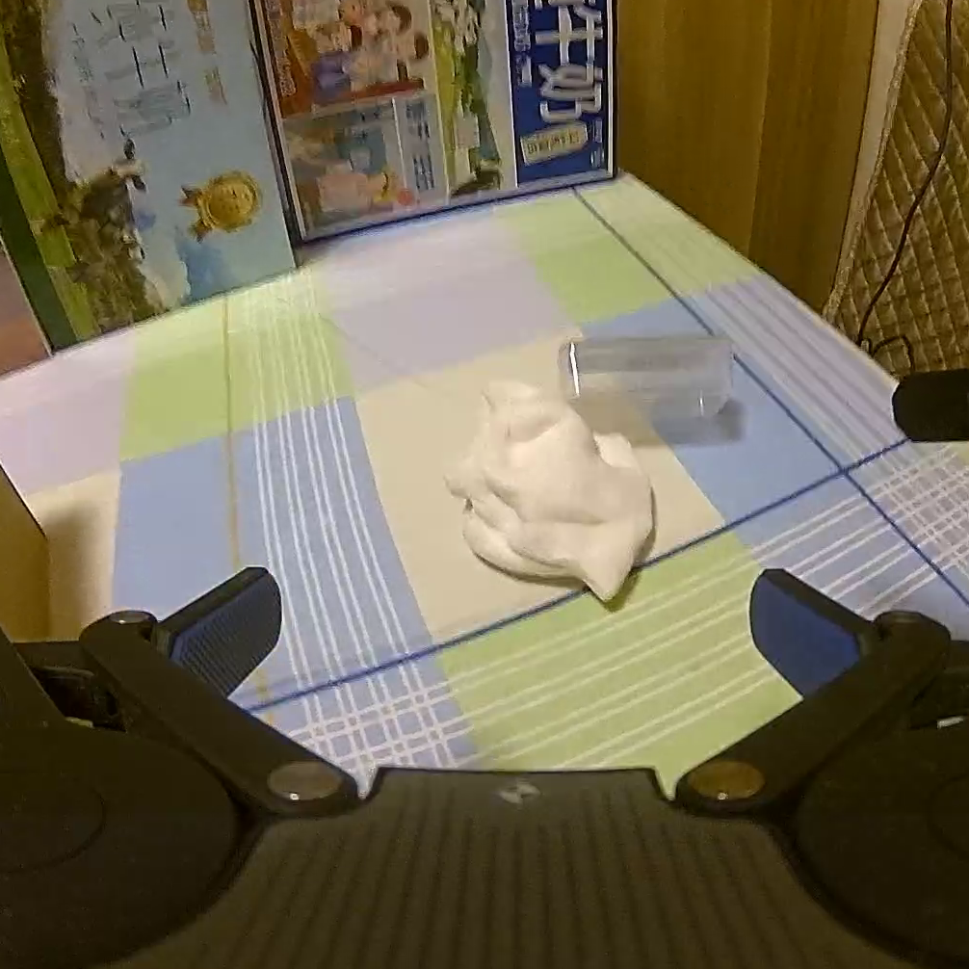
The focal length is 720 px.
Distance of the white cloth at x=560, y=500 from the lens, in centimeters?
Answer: The depth is 29.3 cm.
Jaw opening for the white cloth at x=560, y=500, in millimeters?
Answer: Maybe 86 mm.
